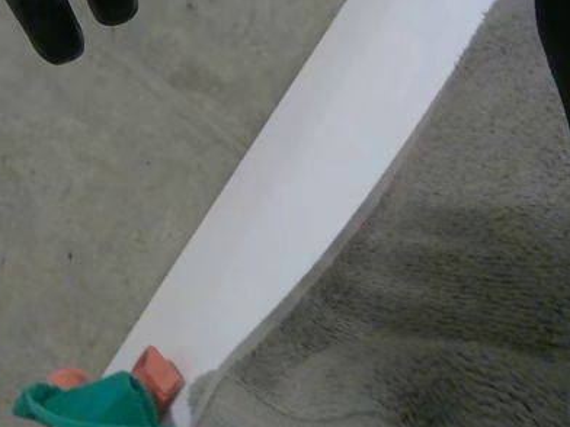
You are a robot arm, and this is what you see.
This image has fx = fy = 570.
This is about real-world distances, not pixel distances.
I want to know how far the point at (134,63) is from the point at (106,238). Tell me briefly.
That's roughly 198 mm.
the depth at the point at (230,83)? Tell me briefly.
Approximately 675 mm.
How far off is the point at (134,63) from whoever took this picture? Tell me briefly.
Somewhere near 629 mm.
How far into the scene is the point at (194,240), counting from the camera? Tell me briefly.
Close to 640 mm.
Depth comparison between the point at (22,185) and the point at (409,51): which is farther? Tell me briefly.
My answer is the point at (22,185).
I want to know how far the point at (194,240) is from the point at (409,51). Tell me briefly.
My estimate is 326 mm.
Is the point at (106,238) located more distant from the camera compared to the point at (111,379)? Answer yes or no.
Yes.
